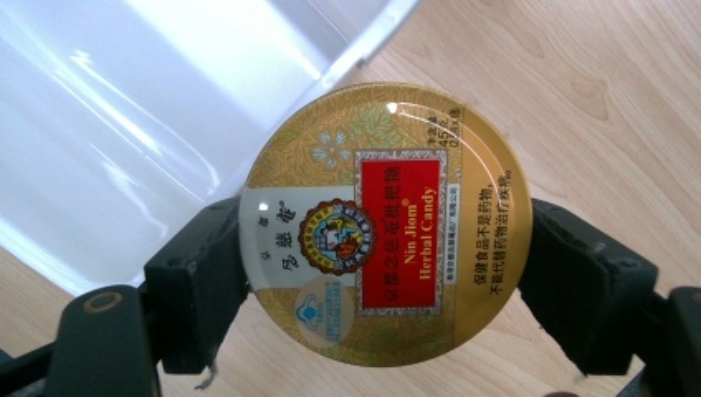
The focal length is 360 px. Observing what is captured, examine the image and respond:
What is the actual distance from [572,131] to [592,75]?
0.139 feet

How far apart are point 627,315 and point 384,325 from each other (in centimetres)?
4.4

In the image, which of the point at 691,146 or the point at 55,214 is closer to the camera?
the point at 55,214

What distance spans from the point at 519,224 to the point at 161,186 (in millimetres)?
231

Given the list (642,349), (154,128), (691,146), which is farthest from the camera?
(691,146)

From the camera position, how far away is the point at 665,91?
0.263 metres

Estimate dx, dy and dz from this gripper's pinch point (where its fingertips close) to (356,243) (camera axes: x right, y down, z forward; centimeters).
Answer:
(-0.8, 0.3, -4.1)

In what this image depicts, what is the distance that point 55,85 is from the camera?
227 millimetres

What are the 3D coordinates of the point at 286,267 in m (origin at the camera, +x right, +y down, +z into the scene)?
(-0.013, 0.014, 0.072)

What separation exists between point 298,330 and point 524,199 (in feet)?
0.174

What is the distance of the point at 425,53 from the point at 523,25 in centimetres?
7.3

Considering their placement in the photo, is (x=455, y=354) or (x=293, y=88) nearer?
(x=293, y=88)

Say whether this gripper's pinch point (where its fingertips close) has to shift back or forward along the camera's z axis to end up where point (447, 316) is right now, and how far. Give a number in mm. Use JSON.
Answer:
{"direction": "back", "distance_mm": 37}

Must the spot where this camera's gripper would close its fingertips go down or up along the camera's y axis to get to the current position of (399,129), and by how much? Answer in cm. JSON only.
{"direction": "up", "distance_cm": 1.9}

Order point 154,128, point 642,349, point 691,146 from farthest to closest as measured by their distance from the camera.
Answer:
1. point 691,146
2. point 154,128
3. point 642,349

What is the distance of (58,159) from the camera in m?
0.231

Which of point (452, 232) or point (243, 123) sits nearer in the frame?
point (452, 232)

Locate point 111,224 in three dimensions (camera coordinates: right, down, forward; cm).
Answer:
(-15.9, 1.7, 23.8)

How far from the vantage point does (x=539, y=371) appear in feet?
0.908

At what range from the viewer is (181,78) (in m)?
0.232

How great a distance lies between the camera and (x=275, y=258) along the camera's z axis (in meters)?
0.072

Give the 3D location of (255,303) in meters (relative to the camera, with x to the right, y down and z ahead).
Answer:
(-0.066, 0.074, 0.253)

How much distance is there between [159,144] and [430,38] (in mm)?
195

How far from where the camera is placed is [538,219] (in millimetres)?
81

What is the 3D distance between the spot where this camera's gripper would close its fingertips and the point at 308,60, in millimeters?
163

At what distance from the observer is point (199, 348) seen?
0.218 feet

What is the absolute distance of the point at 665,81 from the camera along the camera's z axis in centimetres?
26.2
